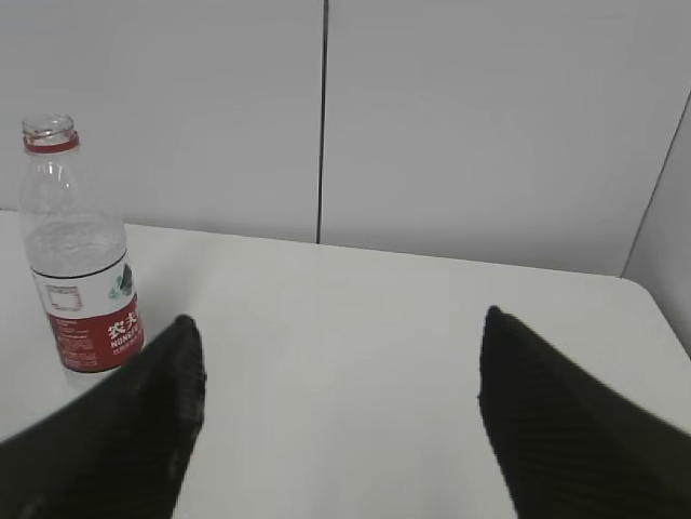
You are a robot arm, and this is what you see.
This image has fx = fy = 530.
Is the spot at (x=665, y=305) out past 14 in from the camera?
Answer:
Yes.
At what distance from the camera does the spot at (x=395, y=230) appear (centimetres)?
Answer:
About 63 cm.
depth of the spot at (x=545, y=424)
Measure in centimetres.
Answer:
About 9 cm.
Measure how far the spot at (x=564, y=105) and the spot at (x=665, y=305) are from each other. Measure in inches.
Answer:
About 9 in.
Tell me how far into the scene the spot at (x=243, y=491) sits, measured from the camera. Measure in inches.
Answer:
About 15 in.
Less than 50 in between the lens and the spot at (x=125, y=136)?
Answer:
Yes.
